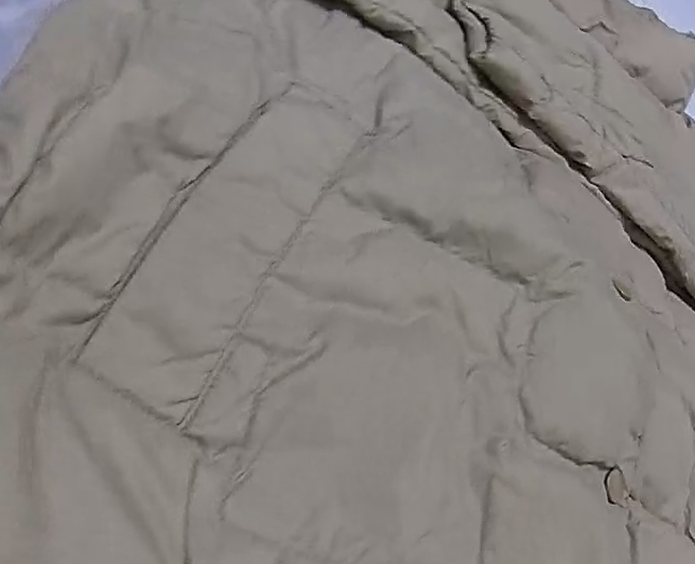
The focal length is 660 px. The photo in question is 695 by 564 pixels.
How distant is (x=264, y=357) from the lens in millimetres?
189

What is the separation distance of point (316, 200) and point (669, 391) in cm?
20.2

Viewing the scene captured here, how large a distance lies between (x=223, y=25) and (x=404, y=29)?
0.096 m

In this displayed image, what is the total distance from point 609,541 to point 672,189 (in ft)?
0.833

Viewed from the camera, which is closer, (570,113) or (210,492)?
(210,492)

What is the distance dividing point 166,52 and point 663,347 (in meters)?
0.267

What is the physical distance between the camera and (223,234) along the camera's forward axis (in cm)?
20.5

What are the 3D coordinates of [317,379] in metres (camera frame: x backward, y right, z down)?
(-0.195, -0.009, 0.029)

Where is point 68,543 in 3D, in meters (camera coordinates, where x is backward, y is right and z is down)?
(-0.125, -0.059, 0.054)

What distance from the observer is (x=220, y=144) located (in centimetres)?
21.9

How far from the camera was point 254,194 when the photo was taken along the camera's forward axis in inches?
8.58

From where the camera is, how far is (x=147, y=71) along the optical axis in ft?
0.671

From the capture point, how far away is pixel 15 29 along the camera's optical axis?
0.222m

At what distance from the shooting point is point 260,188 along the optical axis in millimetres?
220

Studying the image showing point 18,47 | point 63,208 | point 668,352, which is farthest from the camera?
point 668,352

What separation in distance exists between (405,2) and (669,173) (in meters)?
0.210

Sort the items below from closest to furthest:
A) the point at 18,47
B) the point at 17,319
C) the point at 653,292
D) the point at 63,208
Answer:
the point at 17,319
the point at 63,208
the point at 18,47
the point at 653,292

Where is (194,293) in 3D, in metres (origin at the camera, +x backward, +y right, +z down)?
(-0.189, -0.043, 0.003)

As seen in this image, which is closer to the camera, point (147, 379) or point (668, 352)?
point (147, 379)

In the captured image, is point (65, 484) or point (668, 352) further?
point (668, 352)

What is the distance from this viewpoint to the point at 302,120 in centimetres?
24.4

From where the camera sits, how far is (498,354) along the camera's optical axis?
0.239m

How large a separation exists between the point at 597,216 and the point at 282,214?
195mm
